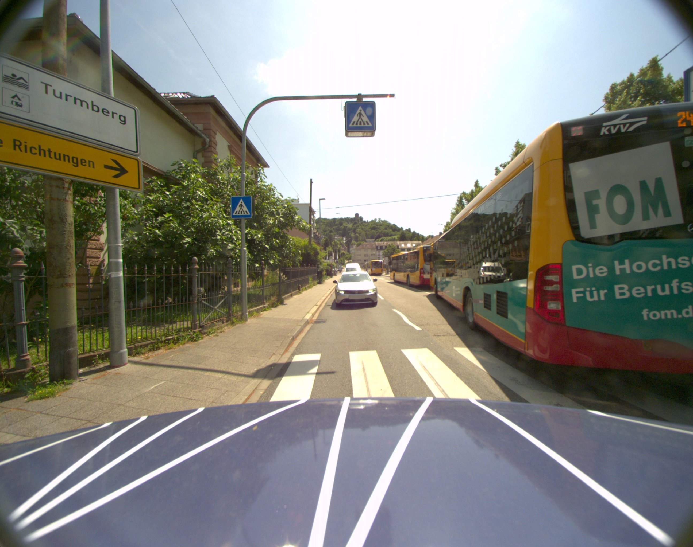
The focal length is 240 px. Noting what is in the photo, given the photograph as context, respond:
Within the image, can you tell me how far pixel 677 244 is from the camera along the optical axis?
2.29 metres

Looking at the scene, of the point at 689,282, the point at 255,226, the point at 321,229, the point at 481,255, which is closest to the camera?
the point at 689,282

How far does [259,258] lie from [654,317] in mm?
9278

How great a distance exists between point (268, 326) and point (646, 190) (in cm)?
716

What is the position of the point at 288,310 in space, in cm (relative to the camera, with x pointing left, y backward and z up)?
(230, -939, -131)

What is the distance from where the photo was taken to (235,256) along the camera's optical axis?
7662 mm

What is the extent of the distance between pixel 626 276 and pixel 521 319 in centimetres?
105

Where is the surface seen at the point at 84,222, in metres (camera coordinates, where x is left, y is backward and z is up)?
(4.32, -4.00, 0.88)

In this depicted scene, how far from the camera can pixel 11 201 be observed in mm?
3975

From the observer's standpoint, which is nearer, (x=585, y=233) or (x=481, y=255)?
(x=585, y=233)

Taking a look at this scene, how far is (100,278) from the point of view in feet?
11.4

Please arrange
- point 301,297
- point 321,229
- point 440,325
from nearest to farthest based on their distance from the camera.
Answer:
point 440,325 → point 301,297 → point 321,229

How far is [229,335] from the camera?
5.88 m

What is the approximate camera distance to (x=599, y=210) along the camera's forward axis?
2.45 meters

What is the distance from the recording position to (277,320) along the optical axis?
7.71 metres

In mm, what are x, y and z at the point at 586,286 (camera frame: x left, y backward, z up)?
(-2436, -2484, -107)

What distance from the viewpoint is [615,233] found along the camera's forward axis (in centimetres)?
242

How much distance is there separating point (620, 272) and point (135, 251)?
11.1 metres

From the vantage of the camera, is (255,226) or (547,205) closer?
(547,205)

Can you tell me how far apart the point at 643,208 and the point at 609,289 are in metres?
0.83

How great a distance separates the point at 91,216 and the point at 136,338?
238 centimetres

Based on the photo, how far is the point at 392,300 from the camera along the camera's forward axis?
39.3 feet

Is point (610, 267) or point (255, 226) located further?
point (255, 226)
